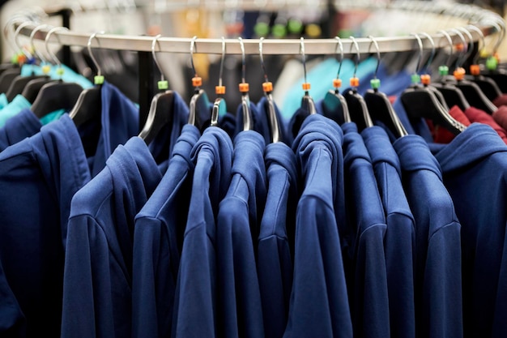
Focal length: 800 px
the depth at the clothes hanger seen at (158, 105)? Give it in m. 1.45 m.
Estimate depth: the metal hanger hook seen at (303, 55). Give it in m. 1.41 m.
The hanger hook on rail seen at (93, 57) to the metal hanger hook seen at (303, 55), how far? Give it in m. 0.39 m.
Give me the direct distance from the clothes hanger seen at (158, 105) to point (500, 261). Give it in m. 0.64 m.
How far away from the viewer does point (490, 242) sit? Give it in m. 1.28 m.
